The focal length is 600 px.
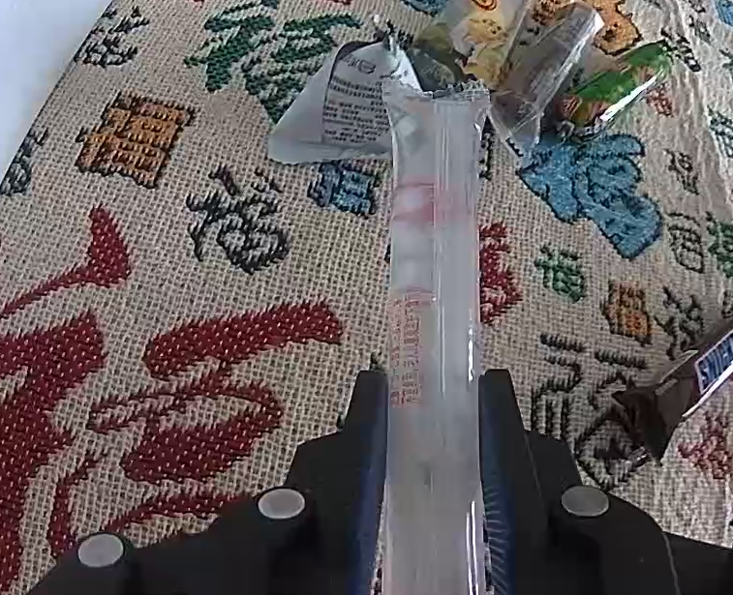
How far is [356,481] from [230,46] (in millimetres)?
181

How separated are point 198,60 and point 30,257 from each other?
96 mm

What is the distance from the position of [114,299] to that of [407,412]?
0.098 m

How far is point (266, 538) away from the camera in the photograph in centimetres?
7.5

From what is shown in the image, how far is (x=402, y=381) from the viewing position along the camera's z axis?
4.60 inches

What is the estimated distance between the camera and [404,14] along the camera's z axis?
241 mm

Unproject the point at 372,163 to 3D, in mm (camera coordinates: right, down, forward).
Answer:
(2, -47, 207)

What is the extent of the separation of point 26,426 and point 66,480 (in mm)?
19

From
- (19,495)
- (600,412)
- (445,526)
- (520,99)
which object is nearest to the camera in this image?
(445,526)

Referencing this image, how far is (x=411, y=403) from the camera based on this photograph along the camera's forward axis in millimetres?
115

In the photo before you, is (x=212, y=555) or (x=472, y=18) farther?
(x=472, y=18)

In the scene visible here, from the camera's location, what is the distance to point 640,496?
0.182 meters

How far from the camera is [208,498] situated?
0.152 m

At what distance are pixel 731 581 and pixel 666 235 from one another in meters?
0.200

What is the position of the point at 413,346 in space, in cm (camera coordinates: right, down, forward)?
(0.9, 1.0, 11.9)

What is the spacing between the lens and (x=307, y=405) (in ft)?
0.555

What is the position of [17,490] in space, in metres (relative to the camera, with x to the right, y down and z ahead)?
(-0.096, 0.055, 0.137)

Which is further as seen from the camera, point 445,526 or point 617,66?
point 617,66

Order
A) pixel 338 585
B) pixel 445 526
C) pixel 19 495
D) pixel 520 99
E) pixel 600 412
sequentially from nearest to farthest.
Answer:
pixel 338 585 → pixel 445 526 → pixel 19 495 → pixel 600 412 → pixel 520 99

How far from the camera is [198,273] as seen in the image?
175 millimetres

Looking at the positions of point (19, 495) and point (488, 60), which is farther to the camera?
point (488, 60)

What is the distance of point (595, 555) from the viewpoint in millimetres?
70

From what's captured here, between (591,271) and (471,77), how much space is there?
0.295ft
